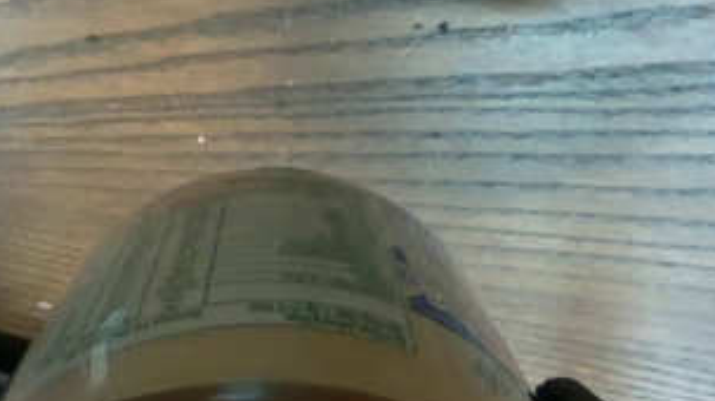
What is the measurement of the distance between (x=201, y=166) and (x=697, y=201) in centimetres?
12.3

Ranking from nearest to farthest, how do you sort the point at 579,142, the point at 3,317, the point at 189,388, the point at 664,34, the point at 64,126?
the point at 189,388
the point at 664,34
the point at 579,142
the point at 64,126
the point at 3,317

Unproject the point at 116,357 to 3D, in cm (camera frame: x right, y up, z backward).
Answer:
(-2.4, -1.5, -7.5)

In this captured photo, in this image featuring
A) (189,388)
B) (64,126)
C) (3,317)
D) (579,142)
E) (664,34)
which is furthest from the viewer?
(3,317)

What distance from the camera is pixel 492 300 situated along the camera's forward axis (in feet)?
0.691

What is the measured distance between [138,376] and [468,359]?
34 millimetres

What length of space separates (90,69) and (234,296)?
0.137 metres

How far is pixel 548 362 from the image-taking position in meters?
0.222

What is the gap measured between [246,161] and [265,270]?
12.0 cm

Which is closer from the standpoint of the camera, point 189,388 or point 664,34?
point 189,388

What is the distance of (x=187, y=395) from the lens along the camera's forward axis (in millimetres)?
68

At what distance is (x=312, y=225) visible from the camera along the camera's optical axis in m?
0.098

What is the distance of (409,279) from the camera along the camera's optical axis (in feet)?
0.304

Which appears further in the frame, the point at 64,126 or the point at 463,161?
the point at 64,126

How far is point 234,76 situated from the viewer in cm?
18.1

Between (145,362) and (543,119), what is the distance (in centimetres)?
11.1

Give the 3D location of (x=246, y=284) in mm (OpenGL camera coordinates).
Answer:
(-12, -9, -83)

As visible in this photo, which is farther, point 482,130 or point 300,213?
point 482,130

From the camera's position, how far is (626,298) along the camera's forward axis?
19.3 centimetres

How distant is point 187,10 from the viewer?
171 millimetres

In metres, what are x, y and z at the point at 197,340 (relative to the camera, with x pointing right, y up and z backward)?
(-0.016, -0.014, -0.074)

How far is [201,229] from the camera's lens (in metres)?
0.096
